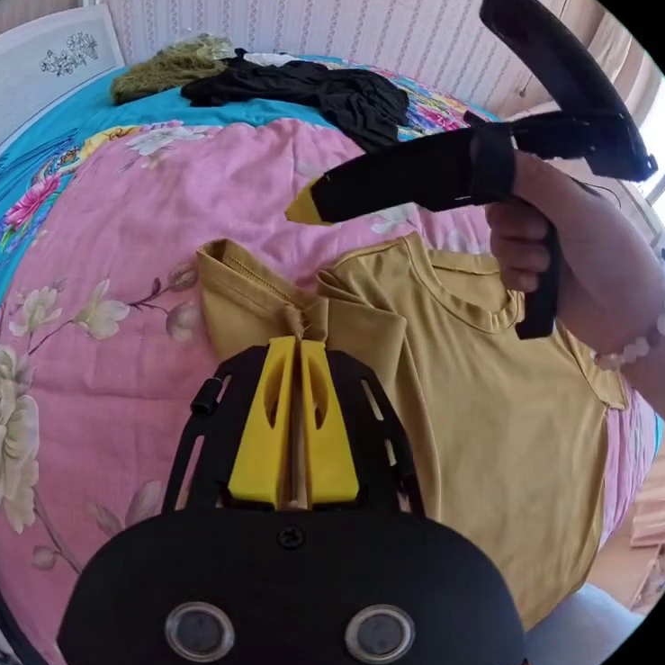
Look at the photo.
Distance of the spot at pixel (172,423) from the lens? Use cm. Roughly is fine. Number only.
17
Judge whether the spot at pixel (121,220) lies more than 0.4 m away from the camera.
No.
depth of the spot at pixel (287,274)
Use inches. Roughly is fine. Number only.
10
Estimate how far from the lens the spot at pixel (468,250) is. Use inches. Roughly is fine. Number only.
14
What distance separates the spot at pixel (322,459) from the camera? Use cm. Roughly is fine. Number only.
7
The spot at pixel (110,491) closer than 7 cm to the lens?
No.
